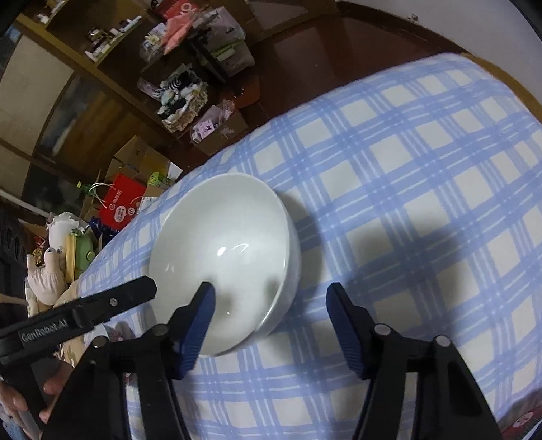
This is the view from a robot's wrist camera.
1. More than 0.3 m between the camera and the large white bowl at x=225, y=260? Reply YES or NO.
NO
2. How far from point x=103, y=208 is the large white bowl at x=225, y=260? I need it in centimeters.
~90.1 cm
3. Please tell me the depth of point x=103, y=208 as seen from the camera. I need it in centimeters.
76.3 cm.
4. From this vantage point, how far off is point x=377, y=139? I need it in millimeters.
Close to 164 mm.
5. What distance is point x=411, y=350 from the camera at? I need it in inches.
Somewhere near 2.4 in.
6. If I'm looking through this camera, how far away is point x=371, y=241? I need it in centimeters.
Maybe 14.8 cm.
